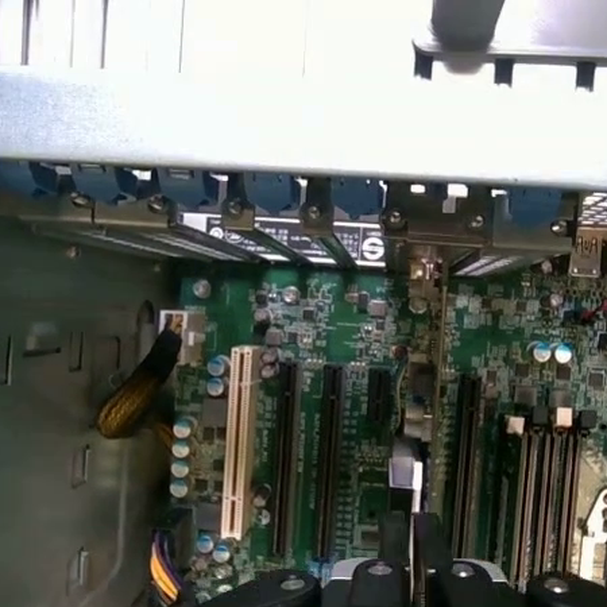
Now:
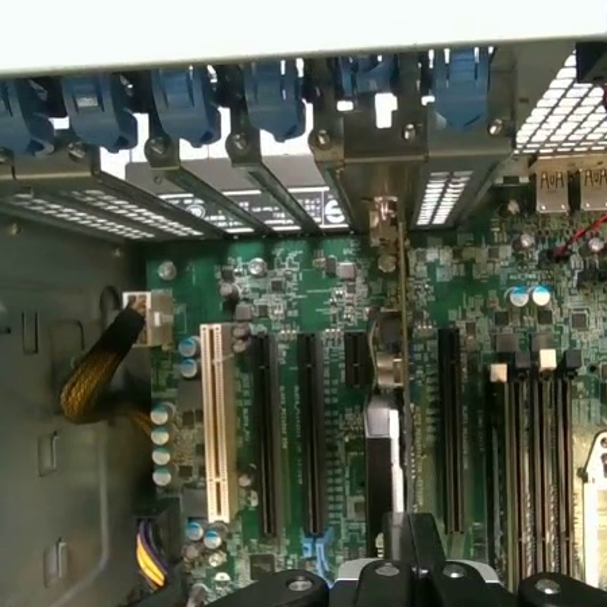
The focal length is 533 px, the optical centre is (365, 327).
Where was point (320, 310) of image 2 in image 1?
[348, 343]
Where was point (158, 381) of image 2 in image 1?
[183, 394]
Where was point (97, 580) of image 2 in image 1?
[111, 587]
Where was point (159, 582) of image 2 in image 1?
[172, 595]
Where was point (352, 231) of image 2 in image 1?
[387, 269]
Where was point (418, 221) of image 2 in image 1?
[455, 274]
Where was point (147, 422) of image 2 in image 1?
[169, 435]
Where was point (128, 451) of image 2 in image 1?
[148, 461]
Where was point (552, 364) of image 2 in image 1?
[568, 422]
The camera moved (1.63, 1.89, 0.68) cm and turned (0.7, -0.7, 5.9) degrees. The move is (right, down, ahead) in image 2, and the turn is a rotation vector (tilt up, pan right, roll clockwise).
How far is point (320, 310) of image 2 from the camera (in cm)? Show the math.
Same point in image 1: (348, 343)
Lens distortion: small
Corrected for the turn = (348, 343) rotated by (-0.7, 0.7, -5.9) degrees = (357, 351)
Shift in y = 351 - 310 = 41 px
Pixels from centre = 351 - 327 = 24 px
Depth = (focal length × move down - pixels from centre × move ahead) / shift = (533 × 1.89 - 24 × 0.68) / 41 = (1007.37 - 16.32) / 41 = 991.05 / 41 = 24.2 cm
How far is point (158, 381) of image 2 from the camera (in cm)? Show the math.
Same point in image 1: (183, 394)
Lens distortion: small
Corrected for the turn = (183, 394) rotated by (-0.7, 0.7, -5.9) degrees = (198, 418)
Shift in x = 198 - 158 = 40 px
Pixels from centre = 198 - 365 = -167 px
Depth = (focal length × move right - pixels from centre × move ahead) / shift = (533 × 1.63 - (-167) × 0.68) / 40 = (868.79 - (-113.56)) / 40 = 982.35 / 40 = 24.6 cm
